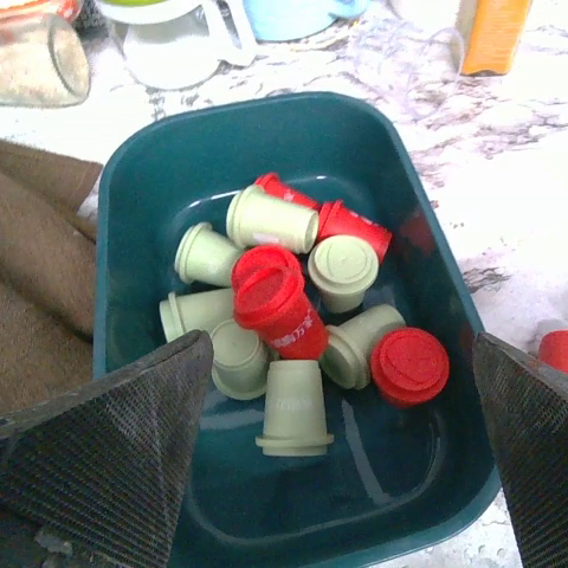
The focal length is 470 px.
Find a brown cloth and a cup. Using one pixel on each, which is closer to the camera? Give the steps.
Brown cloth: at (31, 286), depth ≈ 24.7 cm
Cup: at (294, 405), depth ≈ 21.4 cm
Compare the depths: 21.4 < 24.7
Closer: cup
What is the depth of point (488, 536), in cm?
21.7
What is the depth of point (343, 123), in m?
0.282
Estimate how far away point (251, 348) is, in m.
0.218
